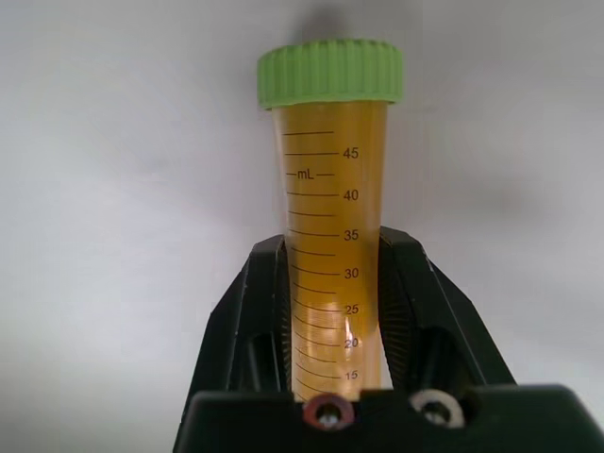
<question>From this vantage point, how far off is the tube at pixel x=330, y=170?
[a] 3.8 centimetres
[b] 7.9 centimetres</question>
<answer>[b] 7.9 centimetres</answer>
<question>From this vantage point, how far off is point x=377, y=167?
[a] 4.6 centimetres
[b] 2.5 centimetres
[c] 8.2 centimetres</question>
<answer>[c] 8.2 centimetres</answer>
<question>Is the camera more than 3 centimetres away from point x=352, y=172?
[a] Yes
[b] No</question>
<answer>[a] Yes</answer>
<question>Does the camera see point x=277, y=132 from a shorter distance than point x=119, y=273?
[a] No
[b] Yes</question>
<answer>[b] Yes</answer>
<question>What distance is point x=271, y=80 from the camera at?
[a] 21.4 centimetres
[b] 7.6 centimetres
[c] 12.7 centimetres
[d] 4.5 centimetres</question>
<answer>[b] 7.6 centimetres</answer>
